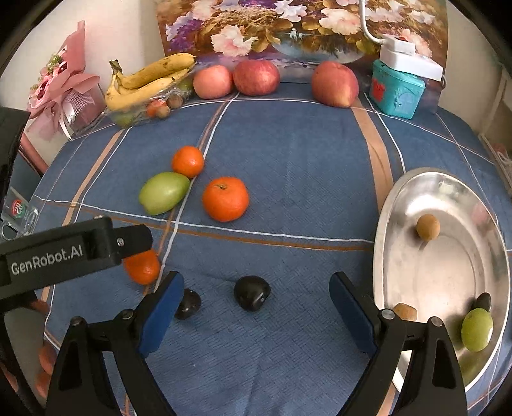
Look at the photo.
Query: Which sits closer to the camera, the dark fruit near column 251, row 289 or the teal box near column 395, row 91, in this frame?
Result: The dark fruit is in front.
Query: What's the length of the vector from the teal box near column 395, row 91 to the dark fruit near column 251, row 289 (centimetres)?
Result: Around 33.4 centimetres.
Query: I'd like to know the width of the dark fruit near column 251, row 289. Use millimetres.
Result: Somewhere near 23 millimetres.
